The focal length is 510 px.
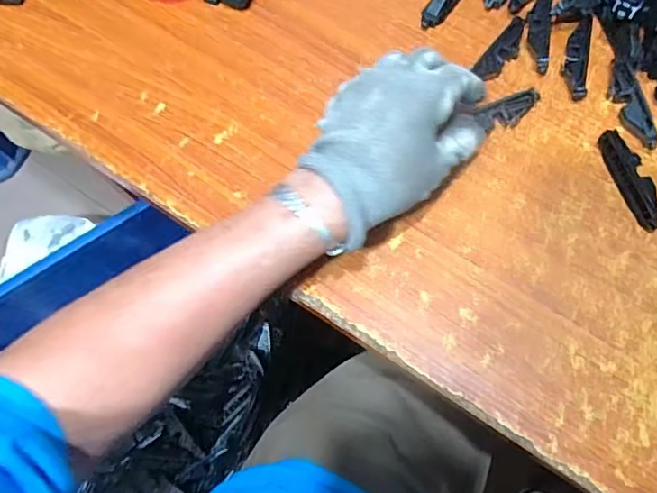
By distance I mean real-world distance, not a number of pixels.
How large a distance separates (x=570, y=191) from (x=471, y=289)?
11.2cm

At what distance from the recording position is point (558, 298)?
1.110ft

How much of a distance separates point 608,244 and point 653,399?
111 millimetres

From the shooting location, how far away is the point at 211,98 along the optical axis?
430 mm

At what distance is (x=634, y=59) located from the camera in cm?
38.8

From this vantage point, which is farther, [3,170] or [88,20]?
[3,170]

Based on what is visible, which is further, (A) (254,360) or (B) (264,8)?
(A) (254,360)

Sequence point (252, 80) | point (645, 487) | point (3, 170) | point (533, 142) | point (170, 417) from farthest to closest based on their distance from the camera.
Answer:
point (3, 170)
point (170, 417)
point (252, 80)
point (533, 142)
point (645, 487)

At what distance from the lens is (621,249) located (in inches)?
13.62

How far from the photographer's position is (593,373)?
0.318 m

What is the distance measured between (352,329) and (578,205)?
0.630ft

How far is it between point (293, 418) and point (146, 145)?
257mm

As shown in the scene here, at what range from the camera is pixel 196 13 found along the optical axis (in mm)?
458

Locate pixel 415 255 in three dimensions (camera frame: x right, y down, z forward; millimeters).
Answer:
(64, 7, 362)

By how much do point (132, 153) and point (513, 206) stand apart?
29.2 cm

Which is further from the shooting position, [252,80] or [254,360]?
[254,360]

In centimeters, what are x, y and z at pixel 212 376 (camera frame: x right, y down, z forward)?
(-15.5, 17.7, 71.8)

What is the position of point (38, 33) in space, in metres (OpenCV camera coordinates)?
(-0.238, -0.177, 0.469)

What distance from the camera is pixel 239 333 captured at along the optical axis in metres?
0.740

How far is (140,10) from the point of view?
468mm

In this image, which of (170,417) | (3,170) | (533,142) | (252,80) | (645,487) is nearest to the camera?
(645,487)

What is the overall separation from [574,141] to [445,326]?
0.183 metres

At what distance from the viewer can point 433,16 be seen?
1.406 feet
